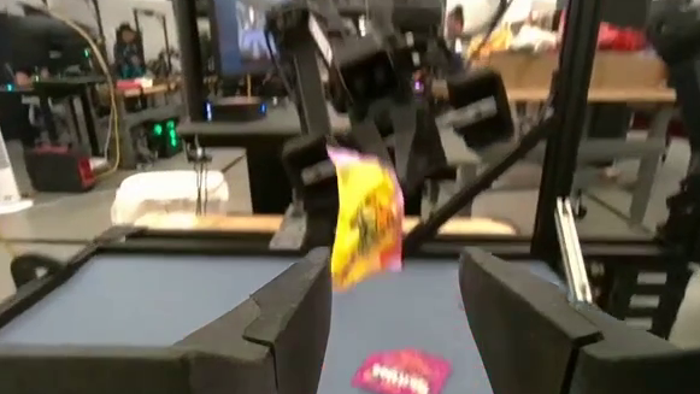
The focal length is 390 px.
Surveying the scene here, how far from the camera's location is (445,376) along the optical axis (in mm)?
385

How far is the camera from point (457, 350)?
42.4 centimetres

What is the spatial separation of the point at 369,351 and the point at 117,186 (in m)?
3.991

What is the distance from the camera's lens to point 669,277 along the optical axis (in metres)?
0.599

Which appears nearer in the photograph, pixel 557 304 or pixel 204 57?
pixel 557 304

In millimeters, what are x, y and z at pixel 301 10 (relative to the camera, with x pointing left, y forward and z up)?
(67, 548, 260)

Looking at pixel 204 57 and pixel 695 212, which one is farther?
pixel 204 57

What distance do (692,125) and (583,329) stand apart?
2.403 feet

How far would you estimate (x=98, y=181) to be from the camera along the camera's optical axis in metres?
3.821

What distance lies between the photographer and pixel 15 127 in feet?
11.701

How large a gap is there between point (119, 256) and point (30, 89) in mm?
3981

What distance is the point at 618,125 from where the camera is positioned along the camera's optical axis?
2.498 metres

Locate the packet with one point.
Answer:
(365, 218)

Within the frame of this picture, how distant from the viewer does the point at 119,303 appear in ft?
1.685

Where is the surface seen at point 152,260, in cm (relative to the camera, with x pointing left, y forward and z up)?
(31.1, 61.9, -10.1)

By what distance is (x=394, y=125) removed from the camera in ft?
0.979

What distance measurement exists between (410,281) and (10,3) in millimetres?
4642

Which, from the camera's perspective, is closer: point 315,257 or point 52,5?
point 315,257
